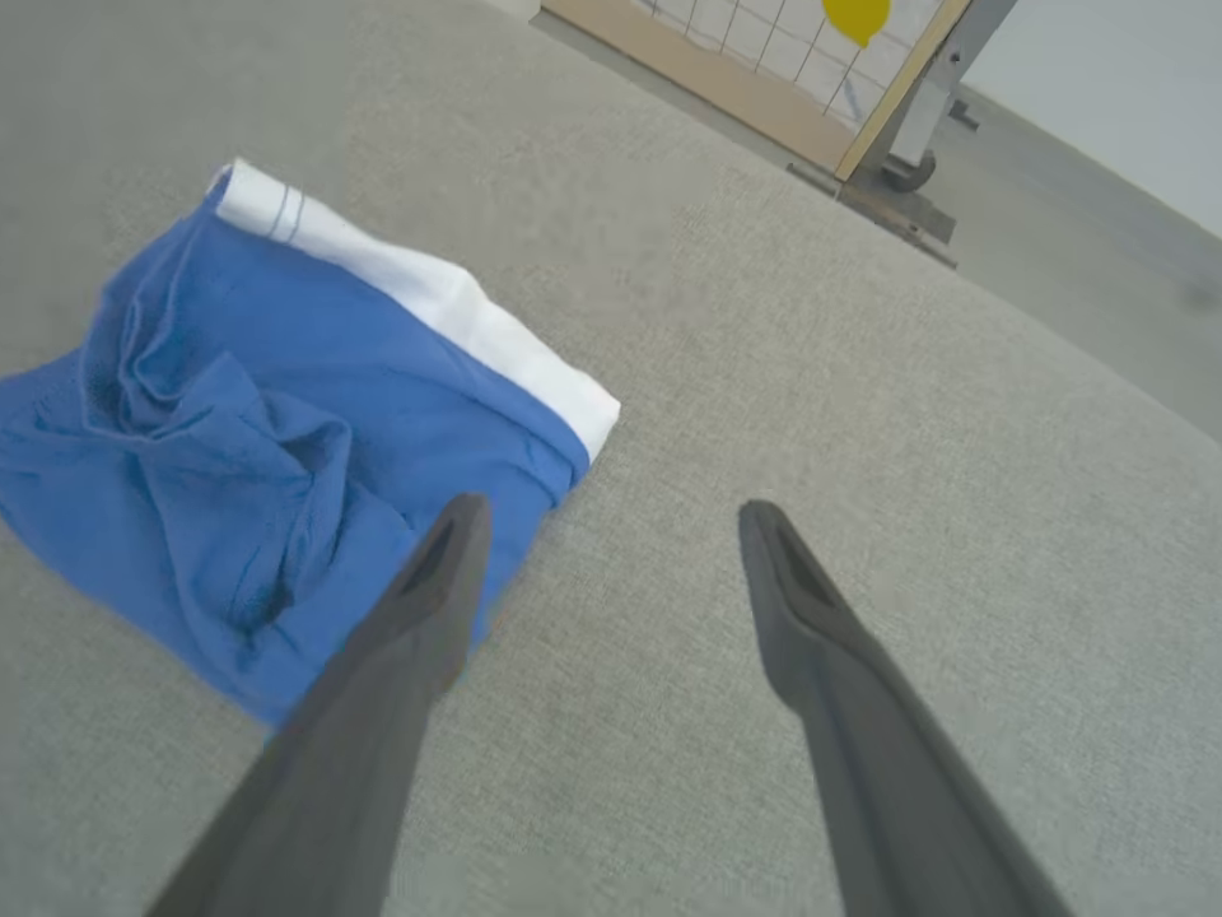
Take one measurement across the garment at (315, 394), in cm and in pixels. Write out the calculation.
Physical size ≈ 13.7 cm
Endpoints: (146, 631), (418, 252)
Size in the image = √((418 − 146)² + (631 − 252)²) = 467 px
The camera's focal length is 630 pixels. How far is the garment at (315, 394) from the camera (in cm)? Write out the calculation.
Depth = focal length × physical size ÷ size in the image = 630 × 13.7 ÷ 467 = 18.5 cm
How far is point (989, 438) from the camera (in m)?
0.281
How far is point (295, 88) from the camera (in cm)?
28.6
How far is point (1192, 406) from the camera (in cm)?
81.1
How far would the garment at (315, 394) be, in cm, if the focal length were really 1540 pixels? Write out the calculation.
Depth = focal length × physical size ÷ size in the image = 1540 × 13.7 ÷ 467 = 45.2 cm
